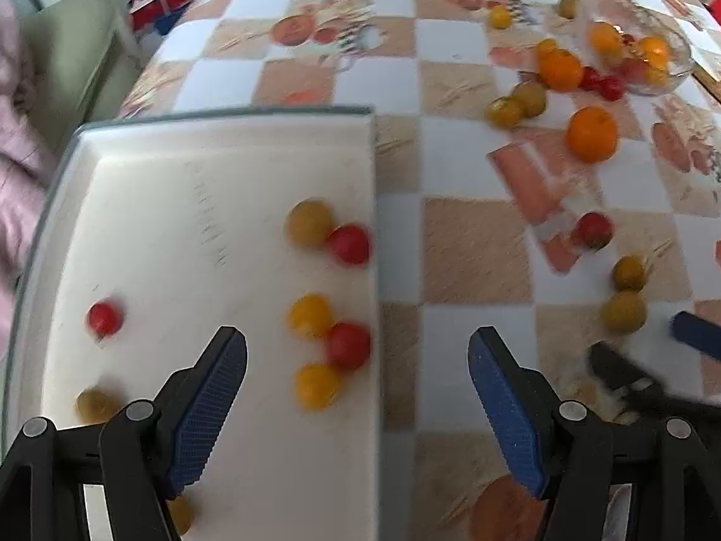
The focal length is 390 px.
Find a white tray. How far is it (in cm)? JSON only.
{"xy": [165, 216], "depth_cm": 22.3}
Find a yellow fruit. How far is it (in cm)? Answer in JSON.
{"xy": [622, 313], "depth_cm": 17.3}
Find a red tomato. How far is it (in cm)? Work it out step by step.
Pixel: (348, 341)
Edges: (326, 343), (370, 349)
Apparent size = √((370 - 326)² + (349 - 343)²) = 44 px
Actual size ≈ 2.1 cm
Distance = focal length · actual size / apparent size = 390 · 2.1 / 44 = 18.6 cm
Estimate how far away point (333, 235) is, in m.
0.202
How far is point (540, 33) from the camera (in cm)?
31.0
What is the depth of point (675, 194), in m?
0.223
